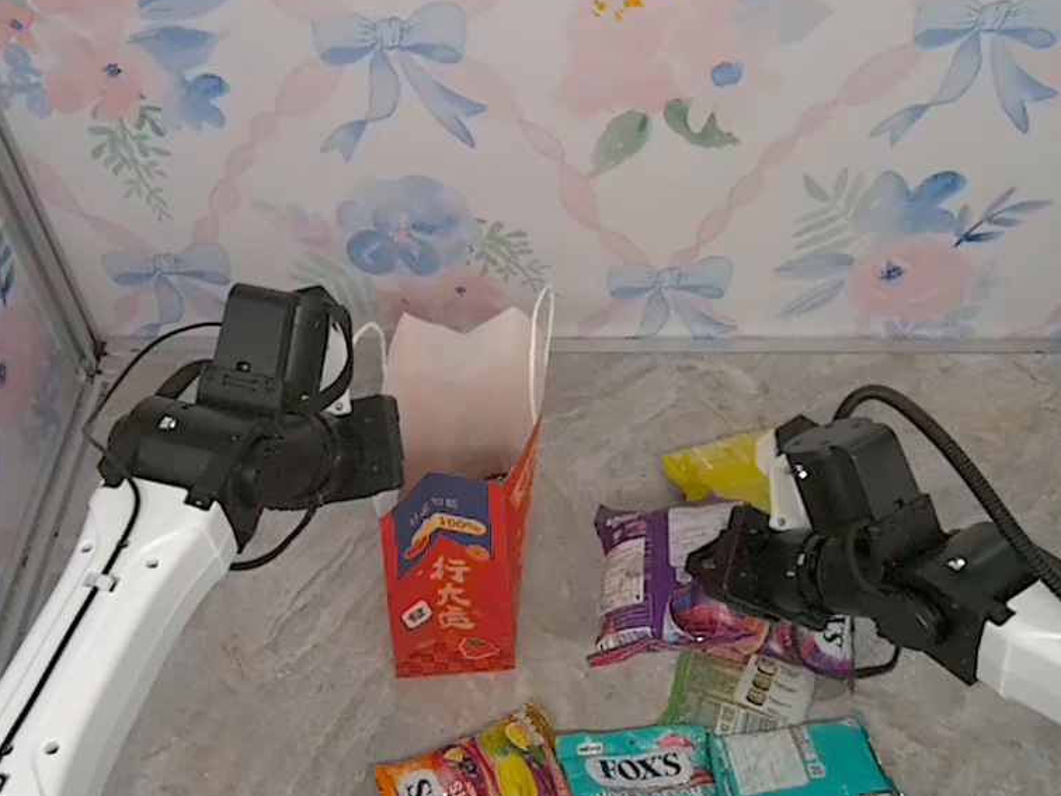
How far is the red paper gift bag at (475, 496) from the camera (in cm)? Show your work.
True size ~ 32.9 cm
Endpoints: (456, 317), (494, 676)
Apparent size = sqrt((494 - 456)**2 + (676 - 317)**2) = 361 px
Focal length ~ 1050 px
Distance = focal length * true size / apparent size = 1050 * 32.9 / 361 = 95.7 cm
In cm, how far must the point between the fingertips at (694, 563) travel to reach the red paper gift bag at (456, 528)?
18.9
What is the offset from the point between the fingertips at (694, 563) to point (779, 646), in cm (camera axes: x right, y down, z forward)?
9.7, 8.8, 12.4
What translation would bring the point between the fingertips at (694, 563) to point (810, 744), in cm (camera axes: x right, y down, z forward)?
11.0, 16.2, 6.8
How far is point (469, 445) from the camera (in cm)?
100.3
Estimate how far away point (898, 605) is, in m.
0.589
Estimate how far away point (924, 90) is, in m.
1.020
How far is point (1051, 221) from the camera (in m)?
1.133
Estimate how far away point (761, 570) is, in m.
0.723
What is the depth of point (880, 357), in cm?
122.8
